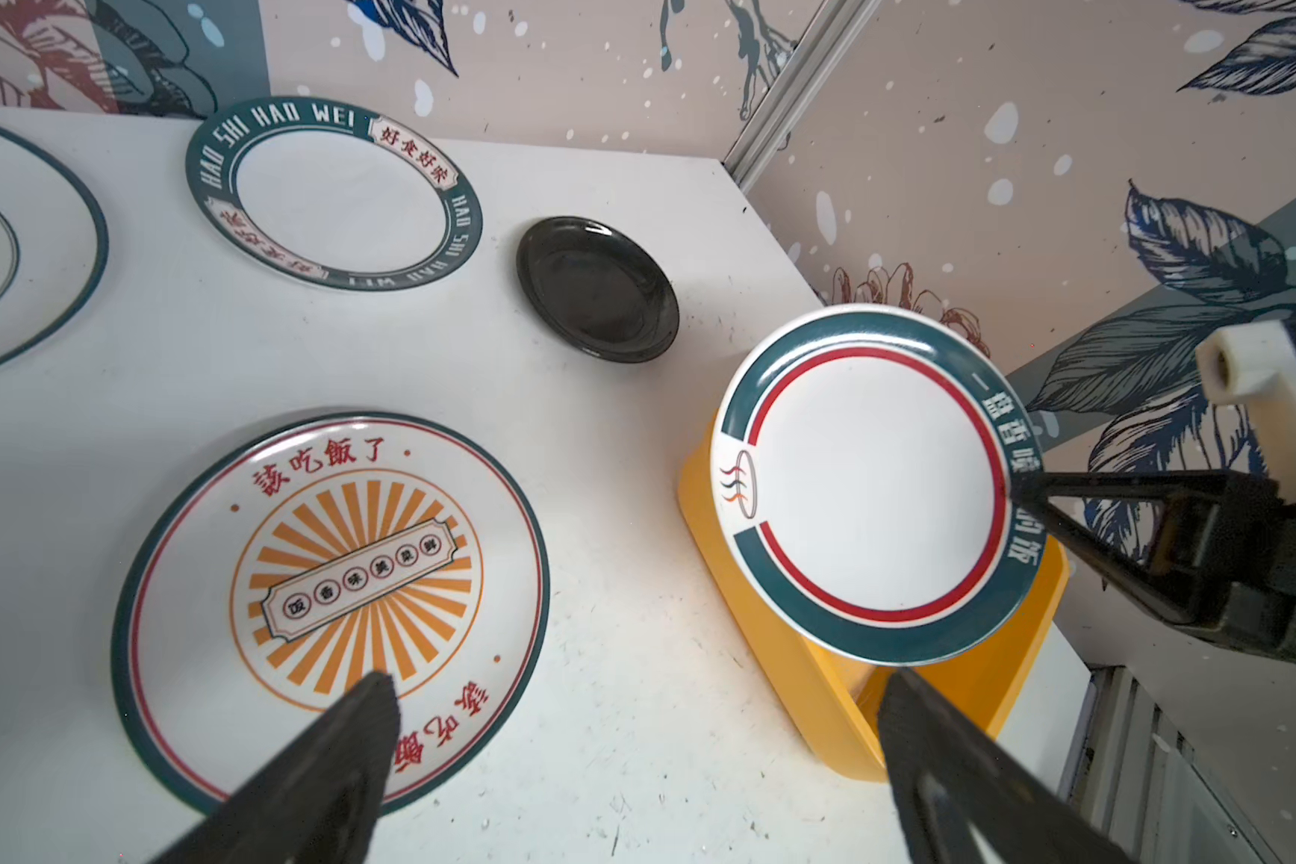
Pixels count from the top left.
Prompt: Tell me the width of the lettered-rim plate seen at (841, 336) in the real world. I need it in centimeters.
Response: around 16.7 cm

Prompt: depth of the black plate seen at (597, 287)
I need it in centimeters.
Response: around 44.8 cm

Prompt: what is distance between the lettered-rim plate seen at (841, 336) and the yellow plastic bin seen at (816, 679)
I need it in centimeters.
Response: around 18.4 cm

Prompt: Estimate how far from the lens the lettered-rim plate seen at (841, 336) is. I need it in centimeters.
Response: around 29.3 cm

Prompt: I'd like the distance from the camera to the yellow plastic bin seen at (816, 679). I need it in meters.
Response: around 0.286 m

